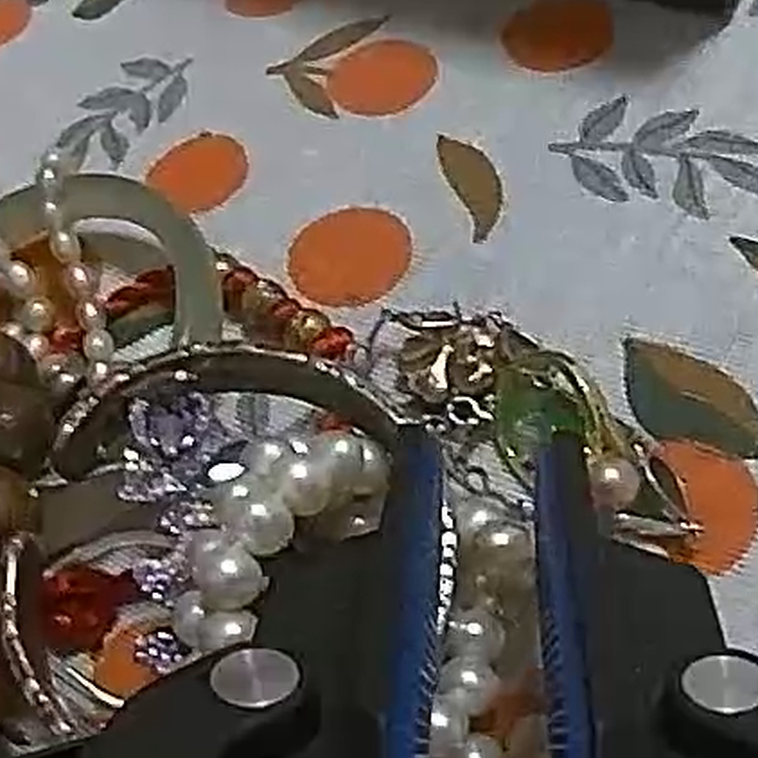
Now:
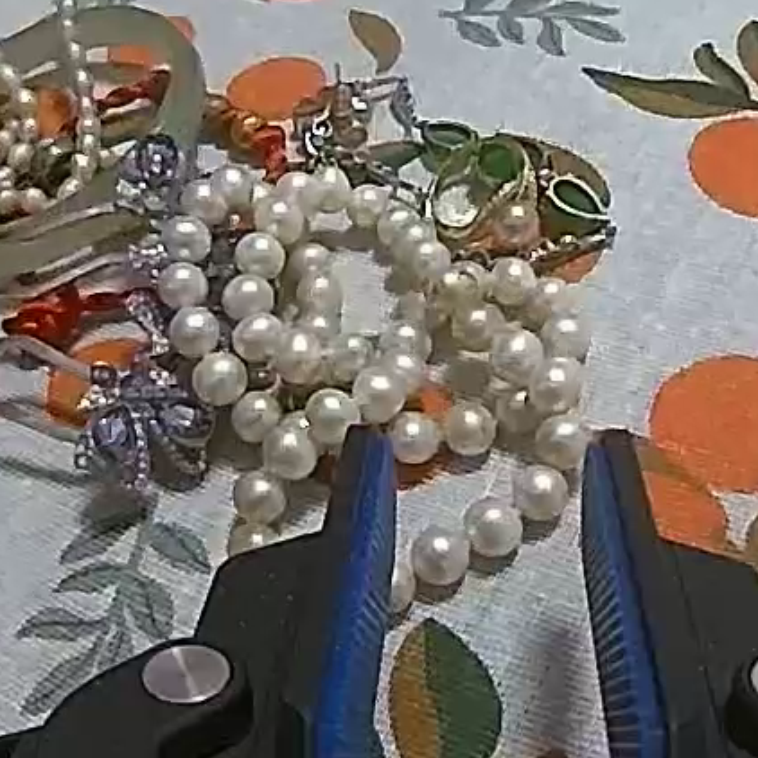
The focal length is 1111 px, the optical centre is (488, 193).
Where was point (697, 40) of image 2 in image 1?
out of view
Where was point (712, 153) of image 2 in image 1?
out of view
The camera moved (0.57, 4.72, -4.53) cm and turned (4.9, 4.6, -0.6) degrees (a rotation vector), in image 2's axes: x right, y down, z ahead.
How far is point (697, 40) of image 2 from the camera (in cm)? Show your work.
Match in image 1: out of view, so can't triangulate
Estimated depth ≈ 22.3 cm
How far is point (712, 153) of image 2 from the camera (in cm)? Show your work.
Match in image 1: out of view, so can't triangulate
Estimated depth ≈ 19.9 cm
